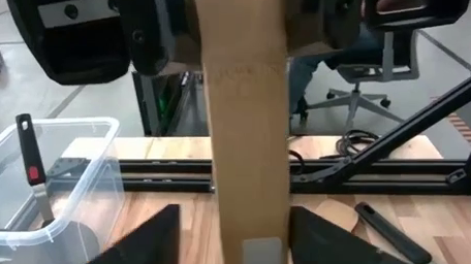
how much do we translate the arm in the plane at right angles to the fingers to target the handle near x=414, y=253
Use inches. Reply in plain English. The sideways and vertical offset from the gripper's axis to the handle near x=414, y=253 is 10.7 in right and 8.1 in down.
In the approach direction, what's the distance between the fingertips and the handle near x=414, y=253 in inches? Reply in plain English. Moving straight along its axis, the tool tip reaches the level of the handle near x=414, y=253 after 11.3 in.
